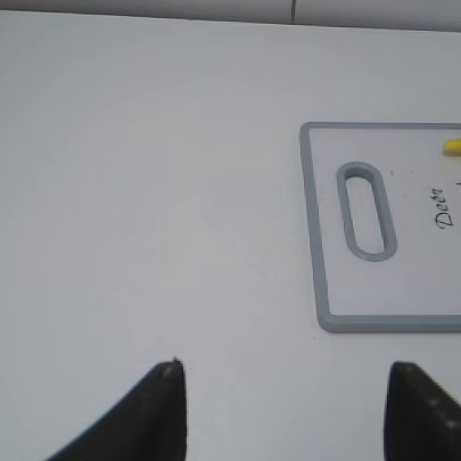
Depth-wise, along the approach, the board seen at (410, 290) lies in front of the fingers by 27.6 cm.
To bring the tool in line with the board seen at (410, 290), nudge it right.
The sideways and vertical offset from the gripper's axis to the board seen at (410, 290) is 9.5 cm to the right and 9.5 cm down.
